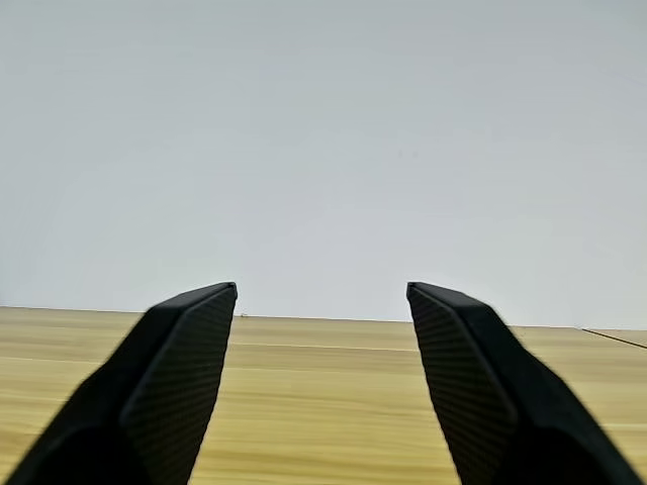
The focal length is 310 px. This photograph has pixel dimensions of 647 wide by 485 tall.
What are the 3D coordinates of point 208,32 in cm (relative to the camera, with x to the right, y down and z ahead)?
(-26.5, -53.0, 71.0)

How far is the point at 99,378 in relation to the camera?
2.24 inches

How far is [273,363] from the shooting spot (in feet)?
1.635

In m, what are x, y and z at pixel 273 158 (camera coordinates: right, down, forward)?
(-0.120, -0.248, 0.733)

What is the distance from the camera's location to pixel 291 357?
52.5cm

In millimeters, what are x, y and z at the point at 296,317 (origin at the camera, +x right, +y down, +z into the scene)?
(-69, 145, 792)

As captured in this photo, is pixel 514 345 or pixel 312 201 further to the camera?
pixel 312 201

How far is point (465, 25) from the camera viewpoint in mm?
661

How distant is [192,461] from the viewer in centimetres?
7.6

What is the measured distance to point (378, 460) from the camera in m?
0.274

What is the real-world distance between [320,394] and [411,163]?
54.8cm

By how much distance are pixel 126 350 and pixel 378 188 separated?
70.8 centimetres

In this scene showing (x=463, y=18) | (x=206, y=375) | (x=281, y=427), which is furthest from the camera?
(x=463, y=18)

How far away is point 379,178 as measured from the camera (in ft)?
2.361

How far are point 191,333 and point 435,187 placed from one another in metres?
0.727

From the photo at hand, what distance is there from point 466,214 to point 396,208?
0.159m

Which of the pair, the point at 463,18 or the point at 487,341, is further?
the point at 463,18

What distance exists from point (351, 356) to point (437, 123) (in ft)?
1.789

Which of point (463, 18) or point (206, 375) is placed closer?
point (206, 375)

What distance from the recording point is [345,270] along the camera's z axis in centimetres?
75.3

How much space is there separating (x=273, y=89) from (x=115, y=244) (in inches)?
21.77

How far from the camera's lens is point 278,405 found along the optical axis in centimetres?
36.8

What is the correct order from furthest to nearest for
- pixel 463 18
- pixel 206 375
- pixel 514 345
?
pixel 463 18, pixel 206 375, pixel 514 345
